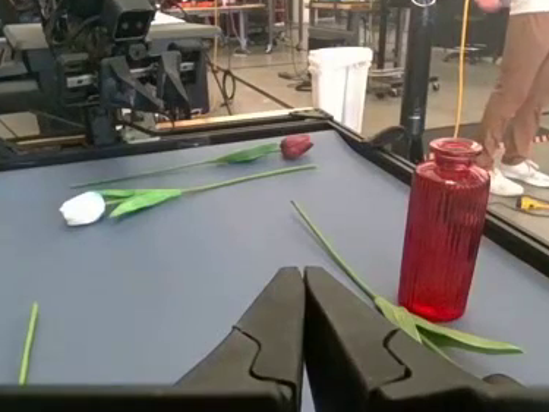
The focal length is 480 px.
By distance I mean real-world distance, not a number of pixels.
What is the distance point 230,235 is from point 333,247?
106 mm

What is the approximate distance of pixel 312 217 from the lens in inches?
20.71

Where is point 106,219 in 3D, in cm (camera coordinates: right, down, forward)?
(-19.1, 1.5, 52.9)

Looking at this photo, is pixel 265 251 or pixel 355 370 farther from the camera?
pixel 265 251

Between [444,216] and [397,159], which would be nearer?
[444,216]

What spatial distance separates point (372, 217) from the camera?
20.59 inches

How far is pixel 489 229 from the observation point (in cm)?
47.8

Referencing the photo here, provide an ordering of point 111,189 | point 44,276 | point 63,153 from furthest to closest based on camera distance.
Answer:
point 63,153
point 111,189
point 44,276

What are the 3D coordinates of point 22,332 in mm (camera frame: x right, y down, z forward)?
(-194, 97, 355)

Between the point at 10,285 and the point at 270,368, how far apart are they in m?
0.42

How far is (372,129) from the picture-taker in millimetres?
3659

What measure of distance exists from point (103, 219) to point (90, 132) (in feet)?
0.79

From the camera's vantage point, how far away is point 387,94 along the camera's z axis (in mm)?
4521

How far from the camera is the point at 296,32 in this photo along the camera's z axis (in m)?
5.26

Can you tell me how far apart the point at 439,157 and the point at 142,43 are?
1.264 ft

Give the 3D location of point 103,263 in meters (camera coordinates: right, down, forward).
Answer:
(-0.164, 0.055, 0.445)

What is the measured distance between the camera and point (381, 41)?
4763 mm

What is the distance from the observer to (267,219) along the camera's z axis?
20.62 inches

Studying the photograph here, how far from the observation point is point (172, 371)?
1.043 feet

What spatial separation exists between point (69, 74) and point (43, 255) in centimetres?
20.4

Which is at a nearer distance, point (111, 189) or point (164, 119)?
point (111, 189)

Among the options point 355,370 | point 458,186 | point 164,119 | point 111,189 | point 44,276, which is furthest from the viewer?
point 164,119

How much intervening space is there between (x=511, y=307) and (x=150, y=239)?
0.34m
